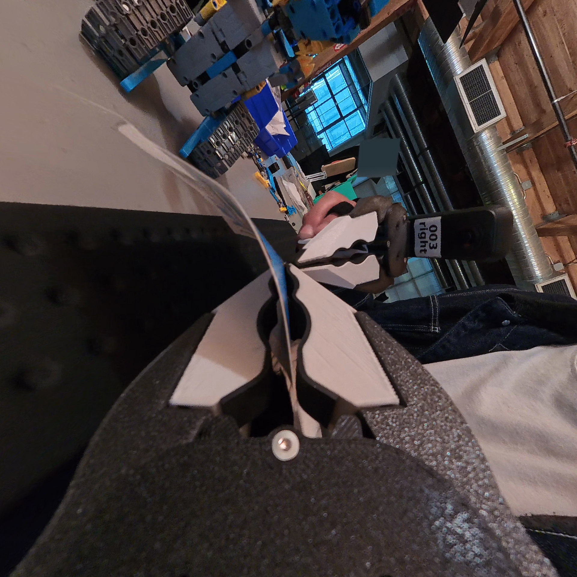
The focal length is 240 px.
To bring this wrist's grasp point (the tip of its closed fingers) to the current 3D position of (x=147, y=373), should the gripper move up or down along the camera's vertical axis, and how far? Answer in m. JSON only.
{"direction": "down", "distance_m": 0.039}

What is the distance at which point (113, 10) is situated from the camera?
0.636 ft

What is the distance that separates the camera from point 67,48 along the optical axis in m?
0.186

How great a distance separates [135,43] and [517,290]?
53.6 cm

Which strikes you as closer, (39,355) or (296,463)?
(296,463)

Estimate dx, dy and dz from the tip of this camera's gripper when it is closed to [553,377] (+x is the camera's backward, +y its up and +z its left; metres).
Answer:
(-0.103, -0.109, -0.280)

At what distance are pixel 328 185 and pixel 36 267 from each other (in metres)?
2.694

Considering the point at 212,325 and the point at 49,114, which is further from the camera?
the point at 49,114

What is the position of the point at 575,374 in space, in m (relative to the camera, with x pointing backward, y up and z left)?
(-0.250, -0.089, -0.295)

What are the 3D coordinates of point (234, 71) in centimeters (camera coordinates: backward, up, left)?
(-23.7, 21.2, 5.3)

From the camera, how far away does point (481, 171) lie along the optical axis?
3.095 meters

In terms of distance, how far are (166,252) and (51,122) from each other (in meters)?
0.102

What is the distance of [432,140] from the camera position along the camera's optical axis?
16.358 ft

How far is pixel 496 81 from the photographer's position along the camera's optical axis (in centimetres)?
327.8

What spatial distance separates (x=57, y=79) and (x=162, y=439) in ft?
0.804

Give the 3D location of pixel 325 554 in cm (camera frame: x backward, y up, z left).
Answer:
(-3.8, -4.2, -0.6)

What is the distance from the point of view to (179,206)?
23.4 centimetres

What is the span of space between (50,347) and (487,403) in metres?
0.359

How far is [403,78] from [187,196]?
22.097 ft

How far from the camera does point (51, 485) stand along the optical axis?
7.2 centimetres

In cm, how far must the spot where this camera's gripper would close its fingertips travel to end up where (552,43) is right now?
443.5

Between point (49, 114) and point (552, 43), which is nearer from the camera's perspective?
point (49, 114)

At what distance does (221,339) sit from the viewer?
0.083 m

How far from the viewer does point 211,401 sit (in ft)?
0.210

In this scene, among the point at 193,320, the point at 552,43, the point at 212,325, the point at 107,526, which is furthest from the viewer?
the point at 552,43

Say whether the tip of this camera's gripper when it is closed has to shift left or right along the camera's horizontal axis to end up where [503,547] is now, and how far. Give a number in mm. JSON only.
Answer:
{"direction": "right", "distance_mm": 36}

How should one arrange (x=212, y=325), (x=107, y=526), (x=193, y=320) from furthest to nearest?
1. (x=193, y=320)
2. (x=212, y=325)
3. (x=107, y=526)
